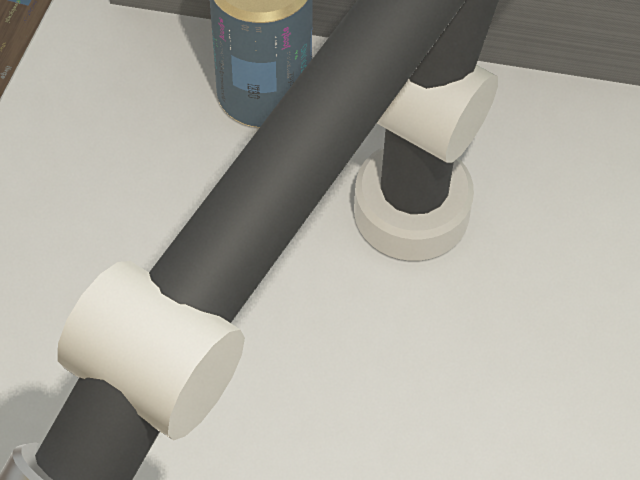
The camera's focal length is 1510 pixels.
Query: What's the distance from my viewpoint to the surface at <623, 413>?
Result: 36.7 inches
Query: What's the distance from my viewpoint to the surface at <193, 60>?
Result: 42.1 inches
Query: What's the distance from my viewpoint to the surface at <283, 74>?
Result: 38.9 inches
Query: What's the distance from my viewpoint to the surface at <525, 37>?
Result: 41.0 inches
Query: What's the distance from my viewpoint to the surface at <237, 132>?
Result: 40.8 inches
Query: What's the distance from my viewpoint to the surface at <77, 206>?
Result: 39.6 inches
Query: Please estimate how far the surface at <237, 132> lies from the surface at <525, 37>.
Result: 8.2 inches
